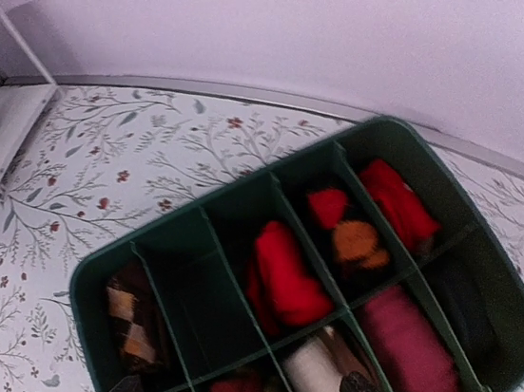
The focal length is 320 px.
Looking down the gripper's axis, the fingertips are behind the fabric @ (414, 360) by 7 centimeters.
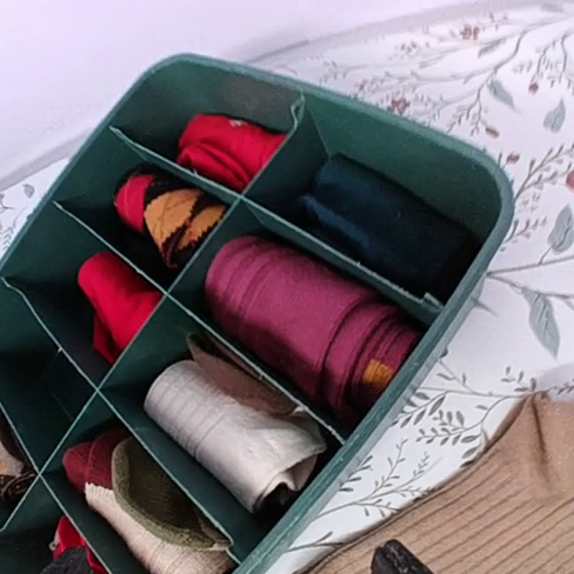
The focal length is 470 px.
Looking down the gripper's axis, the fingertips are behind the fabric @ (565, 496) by 6 centimeters.
